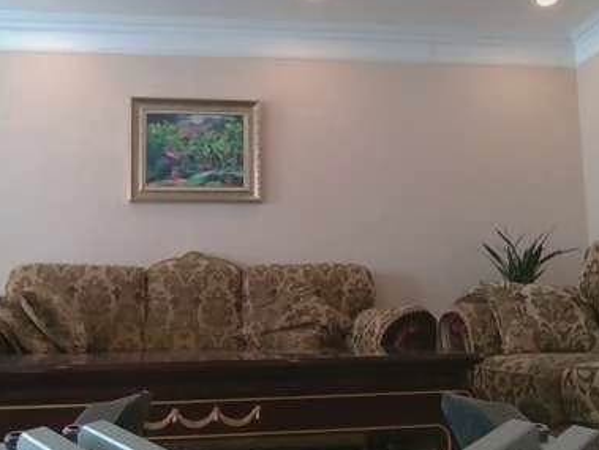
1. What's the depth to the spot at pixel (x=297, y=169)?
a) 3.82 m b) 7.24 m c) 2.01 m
a
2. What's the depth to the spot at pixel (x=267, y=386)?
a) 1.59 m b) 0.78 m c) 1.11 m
a
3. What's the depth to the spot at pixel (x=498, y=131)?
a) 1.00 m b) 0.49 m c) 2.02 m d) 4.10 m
d
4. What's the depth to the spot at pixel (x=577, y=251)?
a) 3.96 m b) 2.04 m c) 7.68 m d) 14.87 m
a
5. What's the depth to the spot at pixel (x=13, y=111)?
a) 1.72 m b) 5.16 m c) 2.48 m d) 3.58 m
d
